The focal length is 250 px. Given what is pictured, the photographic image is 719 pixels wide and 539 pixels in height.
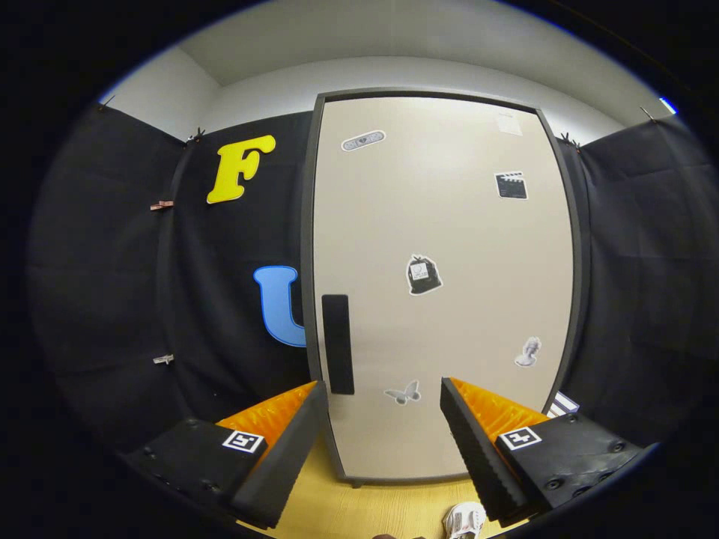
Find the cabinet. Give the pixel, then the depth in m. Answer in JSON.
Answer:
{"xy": [442, 284], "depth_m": 0.267}

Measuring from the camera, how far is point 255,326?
2.529ft

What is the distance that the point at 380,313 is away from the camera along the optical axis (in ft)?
0.91

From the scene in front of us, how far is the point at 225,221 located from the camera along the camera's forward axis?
780 millimetres

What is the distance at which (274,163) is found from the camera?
76.7cm

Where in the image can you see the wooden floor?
(379,508)

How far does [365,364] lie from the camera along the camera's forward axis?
0.28 meters

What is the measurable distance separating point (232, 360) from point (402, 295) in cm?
81.1

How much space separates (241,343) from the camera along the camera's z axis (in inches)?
30.39

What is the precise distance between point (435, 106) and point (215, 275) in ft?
2.81

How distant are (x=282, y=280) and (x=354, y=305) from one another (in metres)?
0.52

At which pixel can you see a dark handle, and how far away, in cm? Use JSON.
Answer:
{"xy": [338, 343], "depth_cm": 28.2}

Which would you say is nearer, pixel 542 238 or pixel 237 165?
pixel 542 238

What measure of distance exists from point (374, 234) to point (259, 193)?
0.67 meters

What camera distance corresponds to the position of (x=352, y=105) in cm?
27.5

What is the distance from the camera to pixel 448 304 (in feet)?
0.88

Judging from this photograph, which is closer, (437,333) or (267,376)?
(437,333)

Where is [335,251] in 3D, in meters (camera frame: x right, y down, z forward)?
(-0.028, -0.023, 0.281)

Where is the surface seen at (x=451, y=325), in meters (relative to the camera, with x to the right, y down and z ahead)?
(0.108, 0.075, 0.267)
